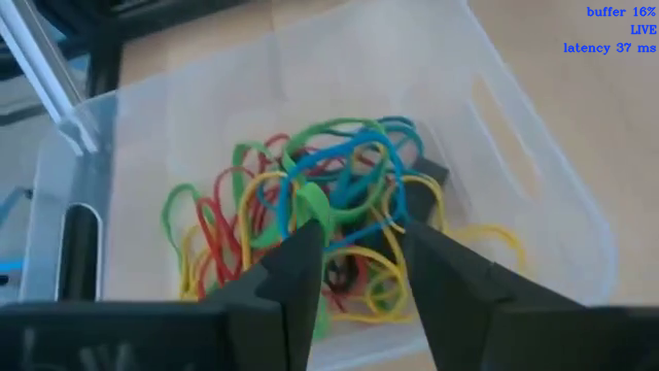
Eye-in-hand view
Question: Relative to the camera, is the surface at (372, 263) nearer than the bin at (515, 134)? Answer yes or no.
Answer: yes

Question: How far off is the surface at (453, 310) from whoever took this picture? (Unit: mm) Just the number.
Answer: 74

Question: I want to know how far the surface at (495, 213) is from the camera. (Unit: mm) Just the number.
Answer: 177

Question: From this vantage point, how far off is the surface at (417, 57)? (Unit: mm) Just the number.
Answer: 224

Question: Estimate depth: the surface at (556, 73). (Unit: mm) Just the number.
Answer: 200

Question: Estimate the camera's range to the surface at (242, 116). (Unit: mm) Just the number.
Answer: 235

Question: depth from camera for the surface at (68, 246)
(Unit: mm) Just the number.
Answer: 223

